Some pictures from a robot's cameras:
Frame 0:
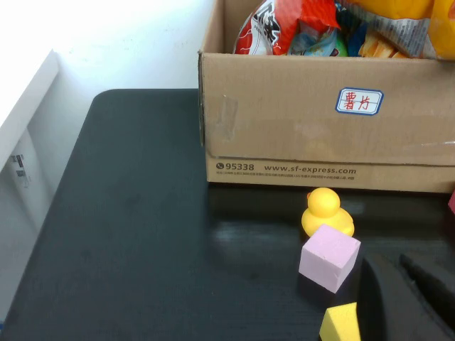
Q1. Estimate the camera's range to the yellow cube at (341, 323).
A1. From the viewpoint of this photo, the yellow cube at (341, 323) is 12.4 inches away.

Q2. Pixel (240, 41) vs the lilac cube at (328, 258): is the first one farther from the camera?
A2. yes

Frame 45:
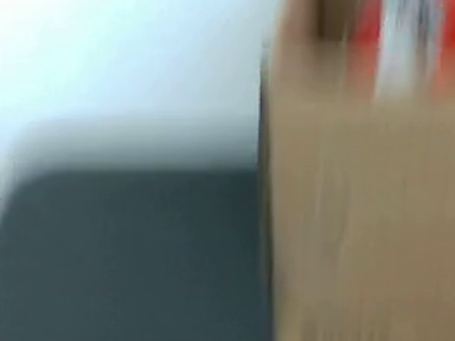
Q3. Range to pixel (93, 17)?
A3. The scene depth at pixel (93, 17) is 26.1 inches.

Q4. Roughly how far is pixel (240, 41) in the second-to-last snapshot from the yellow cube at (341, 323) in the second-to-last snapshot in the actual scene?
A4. The estimated distance from the yellow cube at (341, 323) in the second-to-last snapshot to pixel (240, 41) in the second-to-last snapshot is 12.0 inches.

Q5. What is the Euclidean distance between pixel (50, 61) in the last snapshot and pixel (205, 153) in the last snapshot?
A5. The 3D distance between pixel (50, 61) in the last snapshot and pixel (205, 153) in the last snapshot comes to 4.5 inches.

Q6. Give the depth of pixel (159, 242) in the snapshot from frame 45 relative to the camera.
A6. Seen from the camera, pixel (159, 242) in the snapshot from frame 45 lies at a depth of 23.9 inches.

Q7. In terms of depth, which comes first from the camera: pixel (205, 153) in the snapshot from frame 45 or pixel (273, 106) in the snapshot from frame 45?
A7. Of pixel (205, 153) in the snapshot from frame 45 and pixel (273, 106) in the snapshot from frame 45, the lower depth value goes to pixel (273, 106) in the snapshot from frame 45.

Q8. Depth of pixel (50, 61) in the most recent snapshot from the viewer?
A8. Along the camera's viewing axis, pixel (50, 61) in the most recent snapshot is 26.7 inches out.

